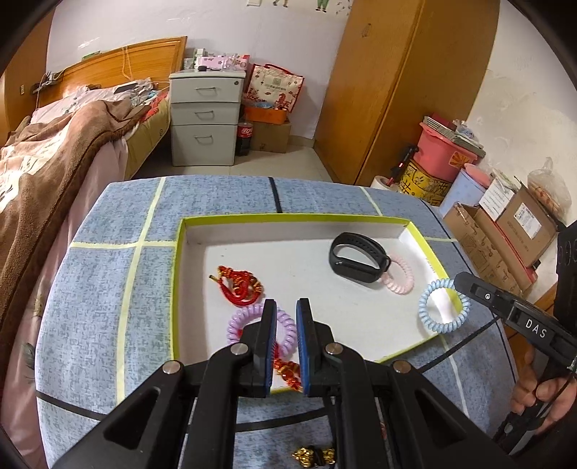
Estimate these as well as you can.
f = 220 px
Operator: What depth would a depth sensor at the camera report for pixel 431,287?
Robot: It's about 7.3 inches away.
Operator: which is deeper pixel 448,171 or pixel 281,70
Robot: Pixel 281,70 is more distant.
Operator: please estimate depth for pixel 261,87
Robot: About 45.3 inches from the camera.
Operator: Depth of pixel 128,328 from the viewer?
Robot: Close to 5.4 inches.
